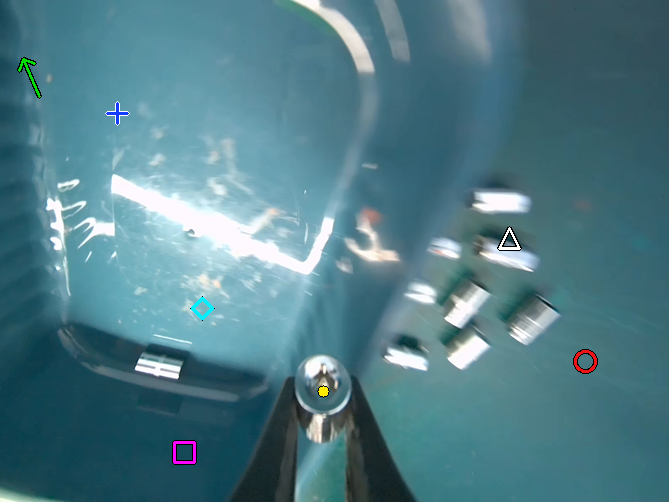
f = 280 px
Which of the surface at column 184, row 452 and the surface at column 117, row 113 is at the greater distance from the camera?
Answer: the surface at column 184, row 452
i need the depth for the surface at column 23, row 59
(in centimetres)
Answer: approx. 9.8 cm
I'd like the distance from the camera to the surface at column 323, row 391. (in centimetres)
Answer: approx. 8.5 cm
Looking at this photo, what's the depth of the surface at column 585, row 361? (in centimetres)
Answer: approx. 21.1 cm
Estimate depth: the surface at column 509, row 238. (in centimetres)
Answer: approx. 16.0 cm
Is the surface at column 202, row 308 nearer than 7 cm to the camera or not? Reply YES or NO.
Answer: NO
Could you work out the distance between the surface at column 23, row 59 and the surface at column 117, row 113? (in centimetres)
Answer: approx. 3.7 cm
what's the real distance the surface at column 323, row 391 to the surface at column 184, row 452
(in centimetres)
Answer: approx. 13.4 cm
